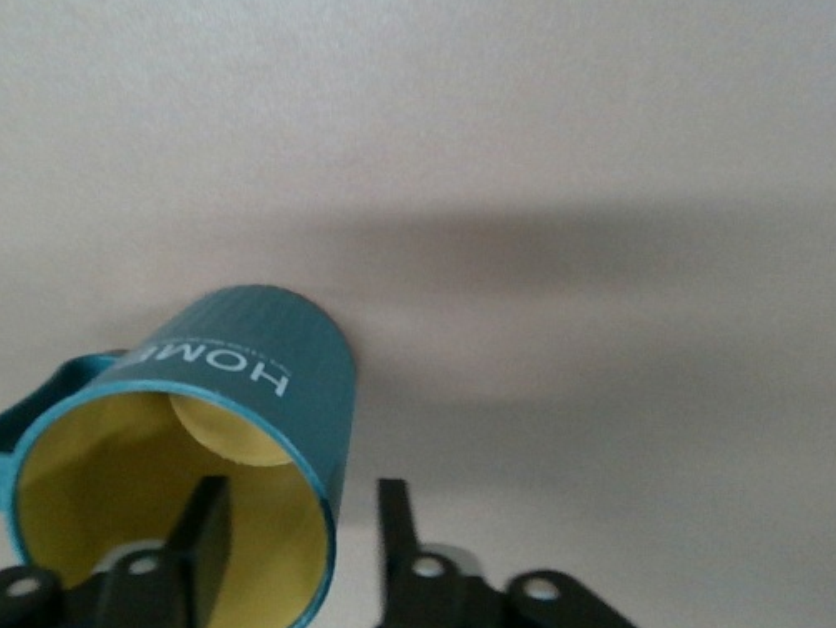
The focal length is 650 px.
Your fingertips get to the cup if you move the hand 15 mm left, 34 mm up and 7 mm back.
